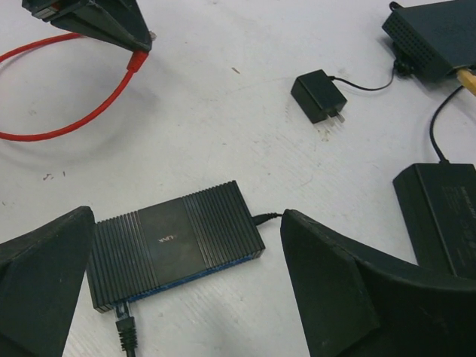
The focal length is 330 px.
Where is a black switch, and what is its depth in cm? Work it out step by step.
Pixel: (174, 248)
Edges: (156, 204), (184, 282)
Size in pixels = sqrt((184 - 156)^2 + (282 - 204)^2) = 83 px
Physical size ≈ 6.7 cm
Depth = focal length * physical size / size in pixels = 330 * 6.7 / 83 = 26.6 cm
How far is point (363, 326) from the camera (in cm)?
7.9
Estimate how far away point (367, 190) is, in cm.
31.7
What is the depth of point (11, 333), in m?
0.081
